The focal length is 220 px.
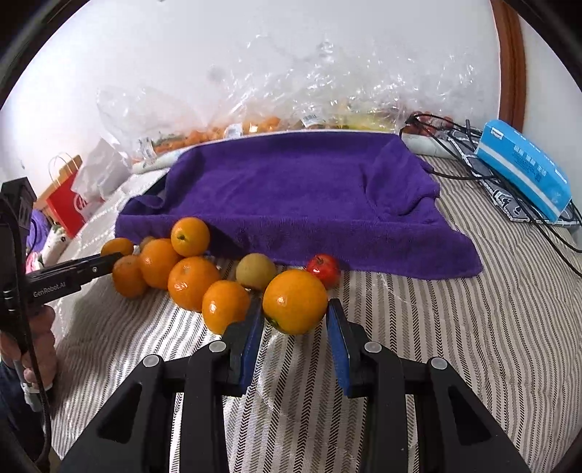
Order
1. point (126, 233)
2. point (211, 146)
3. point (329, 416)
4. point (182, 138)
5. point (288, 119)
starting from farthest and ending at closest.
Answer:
point (182, 138) → point (288, 119) → point (211, 146) → point (126, 233) → point (329, 416)

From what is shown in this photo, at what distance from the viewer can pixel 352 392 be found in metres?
0.06

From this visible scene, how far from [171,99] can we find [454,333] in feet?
1.87

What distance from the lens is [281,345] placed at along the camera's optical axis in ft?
0.42

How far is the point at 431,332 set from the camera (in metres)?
0.12

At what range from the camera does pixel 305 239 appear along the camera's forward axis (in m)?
0.16

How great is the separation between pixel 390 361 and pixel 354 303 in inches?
3.02

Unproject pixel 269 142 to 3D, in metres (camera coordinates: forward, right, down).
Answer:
(0.312, -0.040, -0.159)

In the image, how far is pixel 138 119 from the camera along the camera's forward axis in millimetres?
323

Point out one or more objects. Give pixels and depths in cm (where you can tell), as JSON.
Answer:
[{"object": "red paper bag", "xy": [66, 204]}, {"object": "blue packet", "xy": [524, 167]}, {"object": "small red fruit", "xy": [323, 266], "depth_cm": 14.5}]

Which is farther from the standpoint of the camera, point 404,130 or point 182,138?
point 182,138

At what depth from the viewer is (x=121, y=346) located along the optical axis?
0.13 metres

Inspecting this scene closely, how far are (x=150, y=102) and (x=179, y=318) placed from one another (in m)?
0.43

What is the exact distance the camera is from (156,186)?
26.3cm

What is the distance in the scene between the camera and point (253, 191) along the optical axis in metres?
0.25

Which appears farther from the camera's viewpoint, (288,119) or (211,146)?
(288,119)

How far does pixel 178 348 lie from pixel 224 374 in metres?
0.09

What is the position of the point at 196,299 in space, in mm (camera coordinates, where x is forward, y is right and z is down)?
(139, -67, 35)
